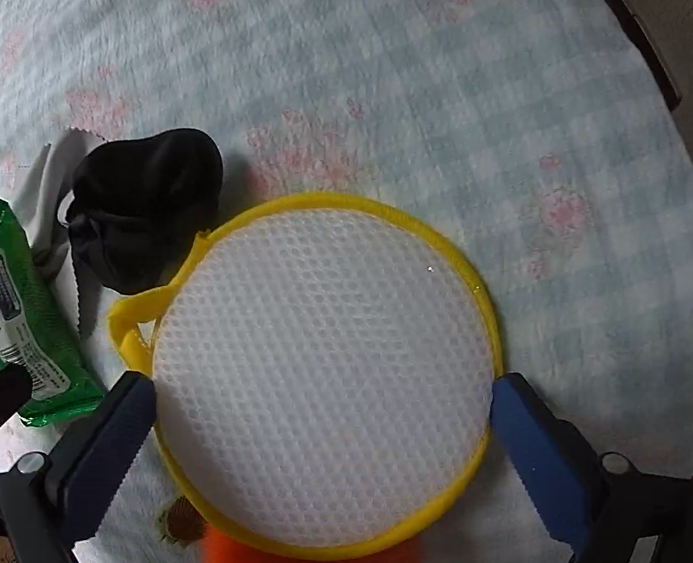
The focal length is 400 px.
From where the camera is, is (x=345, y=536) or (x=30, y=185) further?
(x=30, y=185)

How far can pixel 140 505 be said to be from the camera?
160 millimetres

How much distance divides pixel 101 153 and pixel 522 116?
0.430 ft

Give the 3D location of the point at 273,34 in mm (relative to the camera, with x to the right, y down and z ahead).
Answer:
(-25, -88, 122)

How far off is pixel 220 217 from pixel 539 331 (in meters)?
0.109

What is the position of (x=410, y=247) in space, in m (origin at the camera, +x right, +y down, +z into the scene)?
(0.018, -0.010, 0.113)

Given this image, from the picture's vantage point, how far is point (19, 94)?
0.165 m

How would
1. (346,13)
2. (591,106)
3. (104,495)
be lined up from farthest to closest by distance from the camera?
(346,13) > (591,106) > (104,495)

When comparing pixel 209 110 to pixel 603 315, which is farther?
pixel 209 110

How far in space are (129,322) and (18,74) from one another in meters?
0.210

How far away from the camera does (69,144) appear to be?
0.496 feet

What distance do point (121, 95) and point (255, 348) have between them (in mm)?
129

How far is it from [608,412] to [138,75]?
217 mm

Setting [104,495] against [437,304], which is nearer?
[104,495]

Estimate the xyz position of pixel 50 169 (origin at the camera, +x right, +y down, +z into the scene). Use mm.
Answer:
(-146, -55, 153)

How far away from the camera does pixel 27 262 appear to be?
147 millimetres

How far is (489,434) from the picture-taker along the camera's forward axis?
0.349 ft

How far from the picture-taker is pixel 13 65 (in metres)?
0.168

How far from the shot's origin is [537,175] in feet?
0.337

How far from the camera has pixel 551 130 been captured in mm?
100

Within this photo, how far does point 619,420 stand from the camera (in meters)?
0.099

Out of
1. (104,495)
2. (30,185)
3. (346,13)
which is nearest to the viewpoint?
(104,495)

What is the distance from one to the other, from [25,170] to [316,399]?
0.204 m
